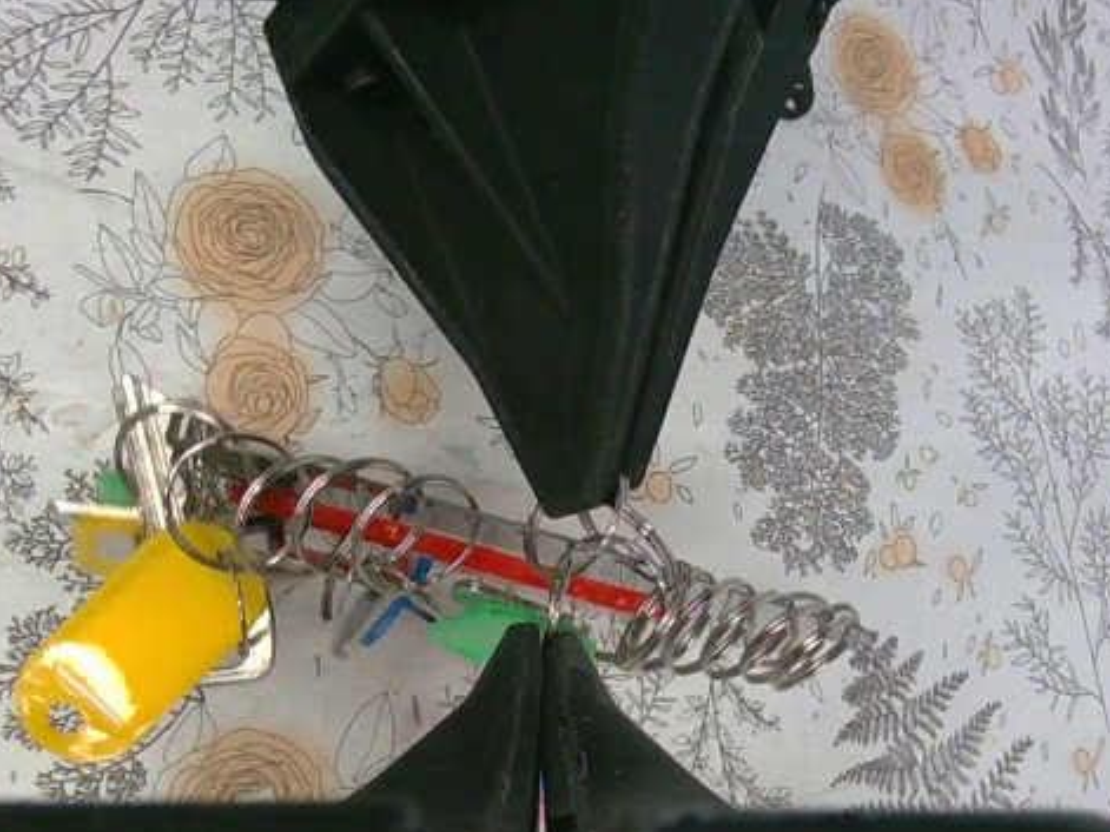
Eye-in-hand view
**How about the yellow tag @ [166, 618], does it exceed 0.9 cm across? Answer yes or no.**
yes

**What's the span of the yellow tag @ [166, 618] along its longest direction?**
4.1 cm

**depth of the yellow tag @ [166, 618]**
16.3 cm

